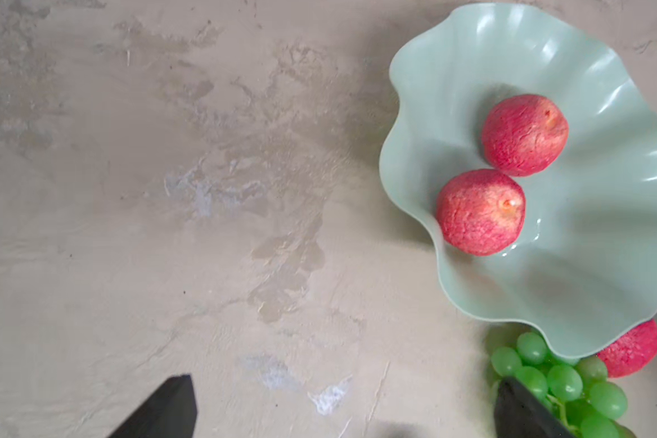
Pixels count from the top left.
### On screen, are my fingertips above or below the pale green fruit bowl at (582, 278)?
The fingertips appear below the pale green fruit bowl at (582, 278) in the shot.

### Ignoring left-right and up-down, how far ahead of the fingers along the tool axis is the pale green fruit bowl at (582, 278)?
15.1 cm or so.

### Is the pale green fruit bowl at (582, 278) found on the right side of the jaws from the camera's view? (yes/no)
Yes

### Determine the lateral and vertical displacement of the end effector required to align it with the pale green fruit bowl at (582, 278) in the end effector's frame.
It's 17.5 cm to the right and 9.1 cm down.

